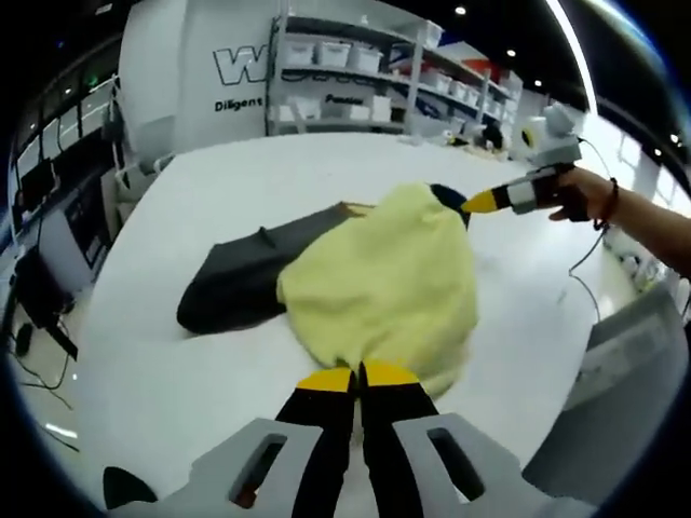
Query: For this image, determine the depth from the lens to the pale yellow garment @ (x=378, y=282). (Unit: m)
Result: 0.188 m.
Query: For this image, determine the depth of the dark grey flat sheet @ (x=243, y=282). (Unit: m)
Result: 0.201 m.
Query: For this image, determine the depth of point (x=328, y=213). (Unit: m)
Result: 0.328 m.
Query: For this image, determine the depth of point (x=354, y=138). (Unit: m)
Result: 0.932 m.
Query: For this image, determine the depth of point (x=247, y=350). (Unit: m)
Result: 0.173 m.
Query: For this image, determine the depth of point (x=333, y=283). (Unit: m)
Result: 0.196 m.
